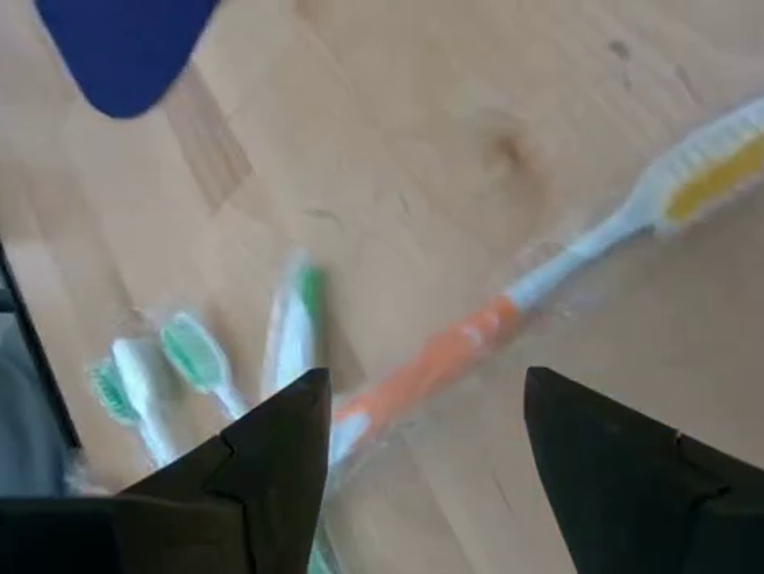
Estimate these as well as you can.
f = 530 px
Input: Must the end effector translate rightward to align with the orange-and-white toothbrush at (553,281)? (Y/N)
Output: Y
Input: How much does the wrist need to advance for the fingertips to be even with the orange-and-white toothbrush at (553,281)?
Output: 21 millimeters
